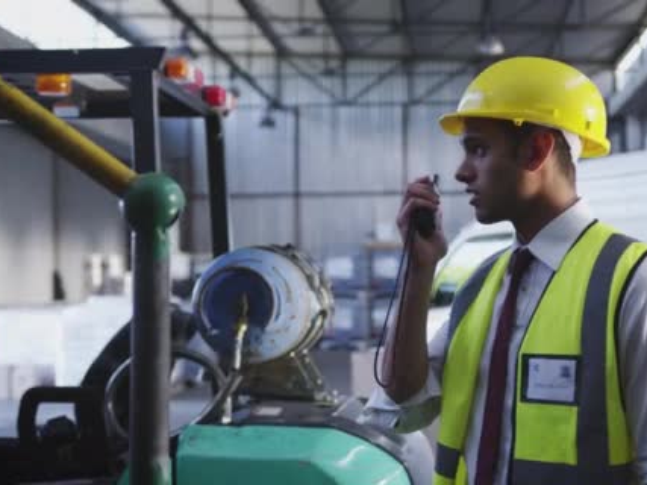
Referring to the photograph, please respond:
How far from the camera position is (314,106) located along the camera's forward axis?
28.0 meters

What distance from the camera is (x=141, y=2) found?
21.5 meters

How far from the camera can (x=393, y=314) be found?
2308 millimetres

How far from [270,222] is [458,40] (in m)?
6.98

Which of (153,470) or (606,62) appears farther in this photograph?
(606,62)

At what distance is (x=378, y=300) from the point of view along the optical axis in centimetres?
2132

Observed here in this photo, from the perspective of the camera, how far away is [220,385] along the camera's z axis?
3.51 metres

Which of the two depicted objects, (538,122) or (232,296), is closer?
(538,122)

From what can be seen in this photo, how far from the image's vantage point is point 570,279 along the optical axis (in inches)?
75.7

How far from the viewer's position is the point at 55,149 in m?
1.52

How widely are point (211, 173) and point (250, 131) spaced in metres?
23.6

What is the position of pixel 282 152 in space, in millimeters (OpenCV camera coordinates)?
(-1118, -2467, 27955)

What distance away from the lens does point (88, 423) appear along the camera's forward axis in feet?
12.3

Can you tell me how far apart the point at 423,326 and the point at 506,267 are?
0.73ft

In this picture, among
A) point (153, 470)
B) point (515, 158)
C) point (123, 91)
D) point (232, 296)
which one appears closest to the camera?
point (153, 470)

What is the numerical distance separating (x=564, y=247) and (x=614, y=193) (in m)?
5.00

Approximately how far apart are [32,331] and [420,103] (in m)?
16.3

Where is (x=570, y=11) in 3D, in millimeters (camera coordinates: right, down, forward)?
(5839, -5464, 23997)

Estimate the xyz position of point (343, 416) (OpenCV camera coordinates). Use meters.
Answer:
(0.07, 0.60, 3.51)

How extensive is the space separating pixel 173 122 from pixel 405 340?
26476 millimetres

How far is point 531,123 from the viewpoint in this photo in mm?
2086

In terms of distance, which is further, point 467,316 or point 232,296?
point 232,296

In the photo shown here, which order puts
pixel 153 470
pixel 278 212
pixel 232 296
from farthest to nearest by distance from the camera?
pixel 278 212, pixel 232 296, pixel 153 470
